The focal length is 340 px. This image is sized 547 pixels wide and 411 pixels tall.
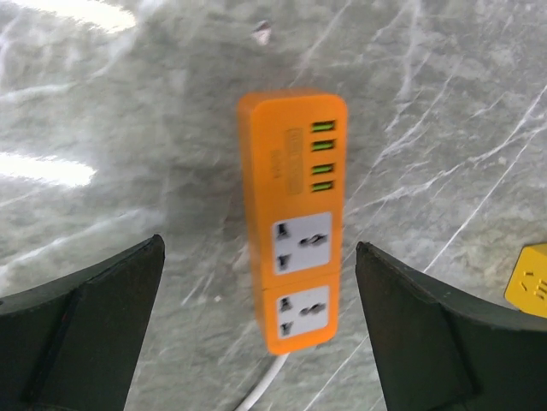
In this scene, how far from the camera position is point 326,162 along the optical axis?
17.0 centimetres

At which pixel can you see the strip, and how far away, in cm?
(295, 231), 18.1 cm

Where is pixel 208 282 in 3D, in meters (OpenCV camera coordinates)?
(-0.041, 0.048, 0.214)

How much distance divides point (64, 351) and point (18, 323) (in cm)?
1.9

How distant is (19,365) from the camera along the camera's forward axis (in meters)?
0.066

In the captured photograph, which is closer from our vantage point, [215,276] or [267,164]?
[267,164]

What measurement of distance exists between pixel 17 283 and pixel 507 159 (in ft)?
1.089

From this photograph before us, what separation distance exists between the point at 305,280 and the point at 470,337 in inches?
5.37

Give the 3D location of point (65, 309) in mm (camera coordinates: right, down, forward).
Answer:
(-50, 25, 81)

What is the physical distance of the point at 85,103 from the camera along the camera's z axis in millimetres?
154

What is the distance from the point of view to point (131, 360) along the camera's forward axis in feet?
0.383

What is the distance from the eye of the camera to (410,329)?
9.0 centimetres

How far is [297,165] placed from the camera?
166mm

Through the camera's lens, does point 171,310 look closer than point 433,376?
No

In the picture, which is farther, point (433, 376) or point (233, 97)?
point (233, 97)

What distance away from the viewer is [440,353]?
2.90 inches

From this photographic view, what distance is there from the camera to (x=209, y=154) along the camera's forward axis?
0.596ft

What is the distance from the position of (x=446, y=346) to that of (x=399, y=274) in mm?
32
